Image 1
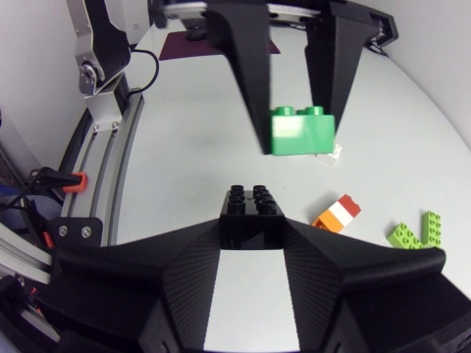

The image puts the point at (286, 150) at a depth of 0.10 m.
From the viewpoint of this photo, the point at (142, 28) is 2.09 m away.
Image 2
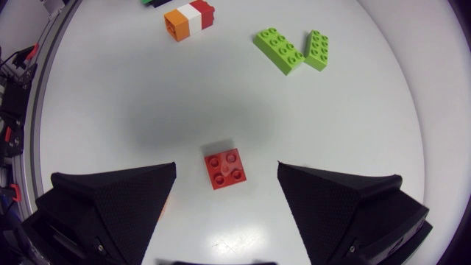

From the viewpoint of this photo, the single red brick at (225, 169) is 0.15 m away.
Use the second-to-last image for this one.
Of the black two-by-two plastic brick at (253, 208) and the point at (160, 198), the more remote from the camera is the point at (160, 198).
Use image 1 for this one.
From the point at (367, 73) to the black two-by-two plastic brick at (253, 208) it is 0.67 m.
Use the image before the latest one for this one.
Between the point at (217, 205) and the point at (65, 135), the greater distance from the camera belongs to the point at (65, 135).
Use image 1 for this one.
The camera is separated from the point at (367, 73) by 0.55 m.
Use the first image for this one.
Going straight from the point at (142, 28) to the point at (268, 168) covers 2.75 m.
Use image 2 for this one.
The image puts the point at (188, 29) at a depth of 0.18 m.
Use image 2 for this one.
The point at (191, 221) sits 0.15 m from the camera.
